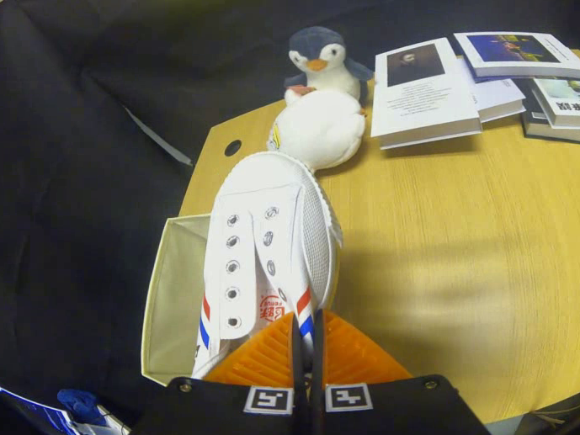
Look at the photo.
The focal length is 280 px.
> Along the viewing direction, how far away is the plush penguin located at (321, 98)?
42.7 cm
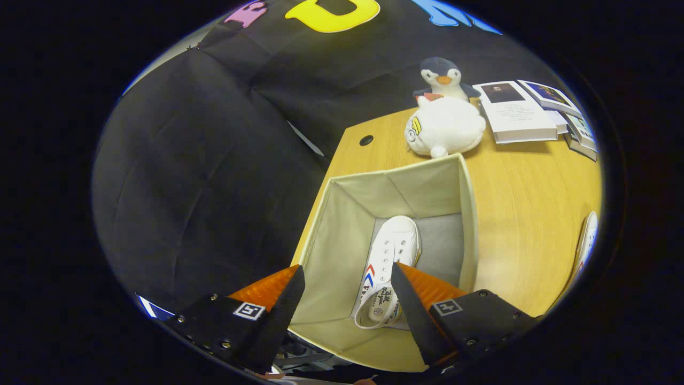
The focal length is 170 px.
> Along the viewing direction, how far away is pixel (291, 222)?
88.8 cm
